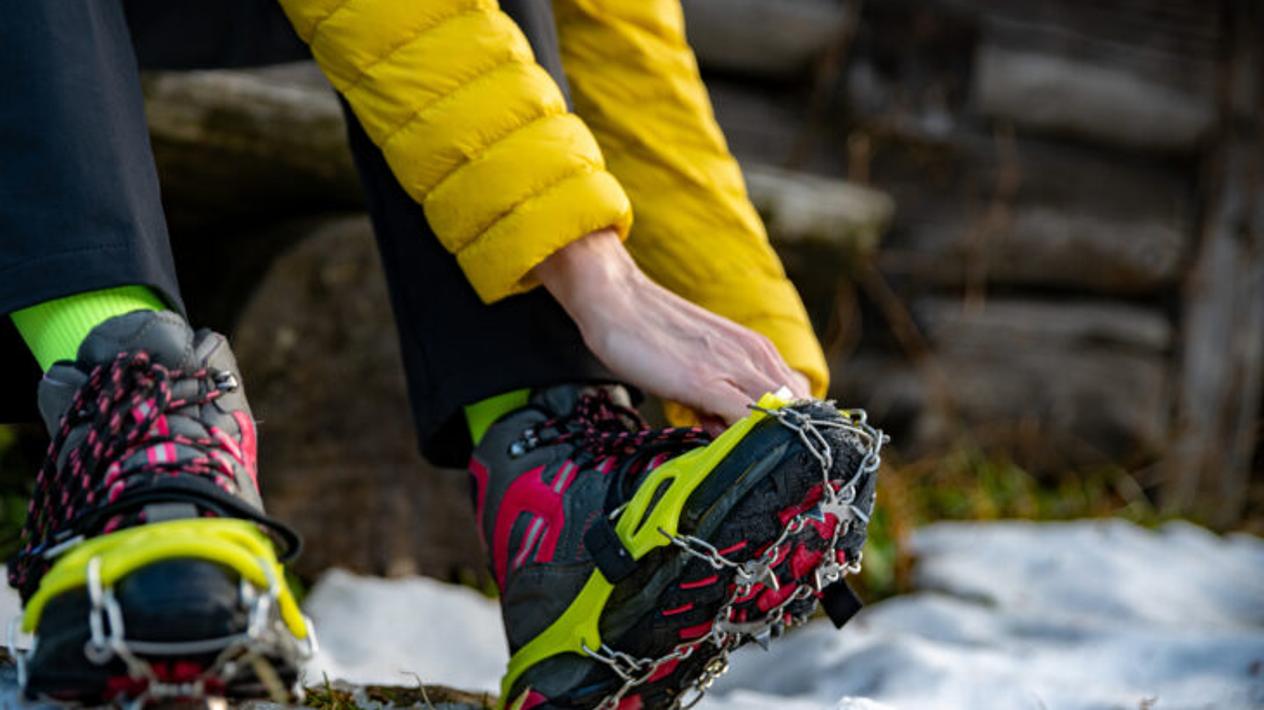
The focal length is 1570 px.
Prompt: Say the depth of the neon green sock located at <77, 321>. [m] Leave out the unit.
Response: 0.752

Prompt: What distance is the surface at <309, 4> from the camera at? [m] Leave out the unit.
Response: 0.828

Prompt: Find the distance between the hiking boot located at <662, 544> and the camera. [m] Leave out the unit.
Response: 0.768

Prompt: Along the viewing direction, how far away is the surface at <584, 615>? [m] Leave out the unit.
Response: 0.800

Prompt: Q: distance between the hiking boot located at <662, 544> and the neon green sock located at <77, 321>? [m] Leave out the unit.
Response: 0.302

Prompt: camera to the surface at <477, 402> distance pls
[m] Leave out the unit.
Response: 0.880

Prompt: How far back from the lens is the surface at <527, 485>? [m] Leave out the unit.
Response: 0.846

